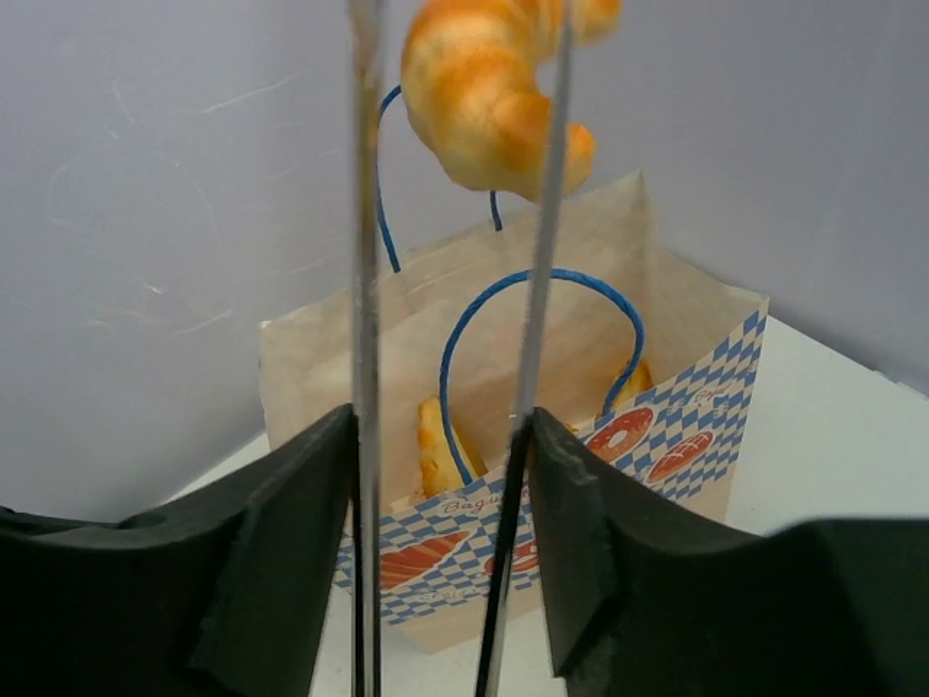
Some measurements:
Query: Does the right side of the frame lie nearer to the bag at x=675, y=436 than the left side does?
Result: yes
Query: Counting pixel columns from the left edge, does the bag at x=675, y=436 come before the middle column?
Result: no
